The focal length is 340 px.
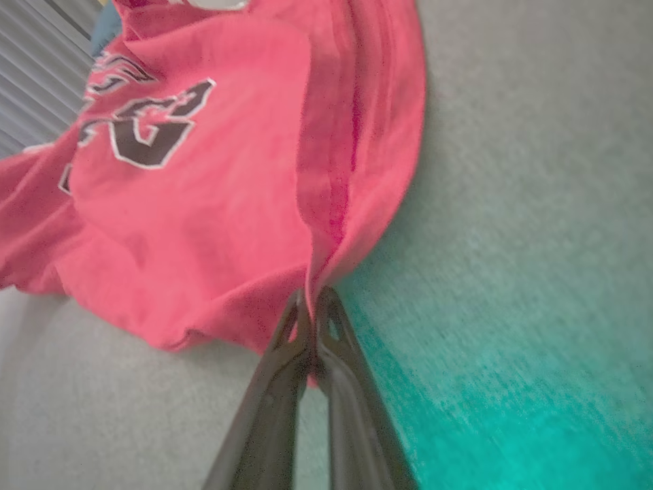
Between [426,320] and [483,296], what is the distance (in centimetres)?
1.6

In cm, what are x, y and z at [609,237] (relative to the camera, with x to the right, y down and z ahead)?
(7.1, -0.2, 8.5)

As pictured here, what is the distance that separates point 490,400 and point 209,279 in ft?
0.357

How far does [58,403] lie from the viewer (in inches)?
6.33

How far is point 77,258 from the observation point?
19.6 cm

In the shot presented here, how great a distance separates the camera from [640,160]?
0.089 m

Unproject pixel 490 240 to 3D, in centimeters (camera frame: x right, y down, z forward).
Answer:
(4.7, -0.1, 9.8)

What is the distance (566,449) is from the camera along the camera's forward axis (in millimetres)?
73

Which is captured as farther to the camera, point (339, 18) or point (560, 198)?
point (339, 18)

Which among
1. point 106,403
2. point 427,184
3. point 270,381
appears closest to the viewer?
point 270,381

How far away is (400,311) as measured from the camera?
101 mm

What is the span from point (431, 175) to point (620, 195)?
0.050 meters

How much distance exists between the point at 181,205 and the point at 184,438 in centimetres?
10.5

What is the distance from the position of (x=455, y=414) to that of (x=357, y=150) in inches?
3.86

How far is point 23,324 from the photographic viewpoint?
0.227 meters

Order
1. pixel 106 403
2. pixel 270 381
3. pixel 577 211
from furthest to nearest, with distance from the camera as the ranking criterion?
1. pixel 106 403
2. pixel 577 211
3. pixel 270 381

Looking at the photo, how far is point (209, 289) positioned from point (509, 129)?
0.122 meters

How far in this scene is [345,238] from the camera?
0.113 meters

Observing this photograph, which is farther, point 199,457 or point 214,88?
point 214,88

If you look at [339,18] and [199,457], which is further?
[339,18]

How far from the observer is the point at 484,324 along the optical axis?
0.090 meters

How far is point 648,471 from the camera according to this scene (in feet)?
0.218

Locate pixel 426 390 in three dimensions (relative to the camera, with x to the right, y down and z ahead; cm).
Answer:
(2.7, 4.0, 9.0)
